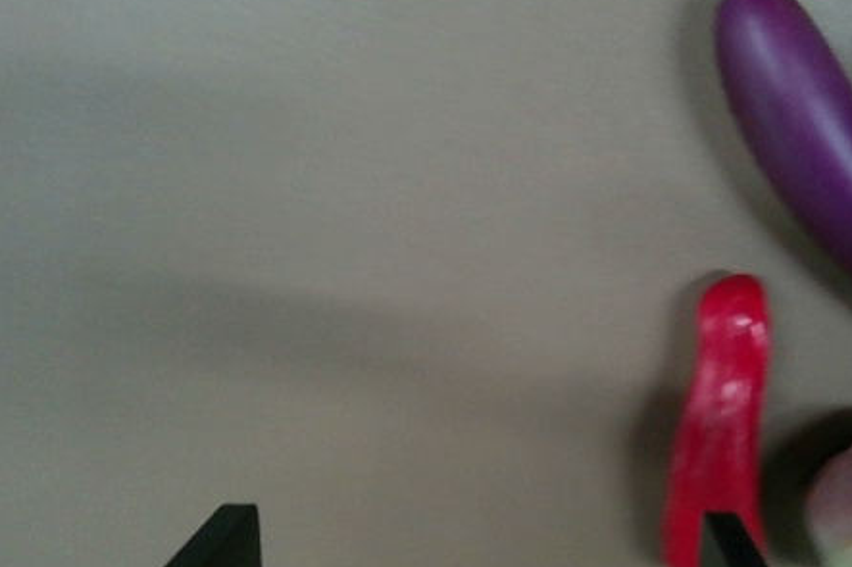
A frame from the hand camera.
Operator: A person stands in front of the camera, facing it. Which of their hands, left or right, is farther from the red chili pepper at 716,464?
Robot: Right
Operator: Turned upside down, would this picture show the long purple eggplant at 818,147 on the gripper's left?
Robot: Yes
